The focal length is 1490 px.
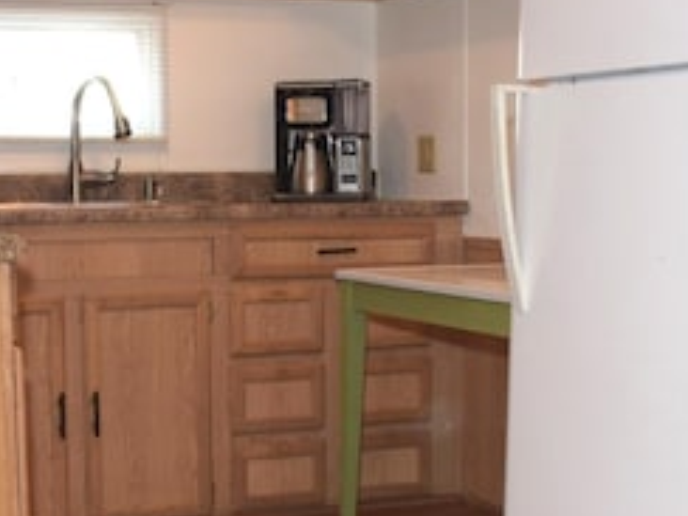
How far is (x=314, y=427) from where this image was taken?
4.44m

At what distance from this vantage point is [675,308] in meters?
2.52

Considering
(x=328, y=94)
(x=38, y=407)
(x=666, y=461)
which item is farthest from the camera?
(x=328, y=94)

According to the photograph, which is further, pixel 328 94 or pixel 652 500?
pixel 328 94

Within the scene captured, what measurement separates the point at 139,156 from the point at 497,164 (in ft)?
7.08

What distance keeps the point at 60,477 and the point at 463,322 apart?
1415mm

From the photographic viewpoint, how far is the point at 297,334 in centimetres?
439

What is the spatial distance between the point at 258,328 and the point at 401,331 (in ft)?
1.55

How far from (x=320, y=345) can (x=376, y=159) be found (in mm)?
882

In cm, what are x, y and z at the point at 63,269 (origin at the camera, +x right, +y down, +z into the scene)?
(-77, 3, 409)

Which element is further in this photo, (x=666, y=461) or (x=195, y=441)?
(x=195, y=441)

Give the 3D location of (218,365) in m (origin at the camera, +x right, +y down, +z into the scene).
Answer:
(-0.36, 0.31, 4.30)

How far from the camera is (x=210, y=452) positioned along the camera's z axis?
4.31 m

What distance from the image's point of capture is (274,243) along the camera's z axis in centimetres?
433

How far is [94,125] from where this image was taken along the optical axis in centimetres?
478

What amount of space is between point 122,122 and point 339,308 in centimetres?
91

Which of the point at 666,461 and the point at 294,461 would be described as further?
the point at 294,461

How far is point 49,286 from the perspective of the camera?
4073mm

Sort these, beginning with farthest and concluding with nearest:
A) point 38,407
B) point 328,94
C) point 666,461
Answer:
point 328,94 > point 38,407 > point 666,461

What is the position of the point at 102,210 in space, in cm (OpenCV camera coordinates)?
(-66, -13, 408)

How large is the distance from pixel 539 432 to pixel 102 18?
247cm

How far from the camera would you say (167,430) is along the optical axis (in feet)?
13.9

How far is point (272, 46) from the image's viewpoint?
5.00m
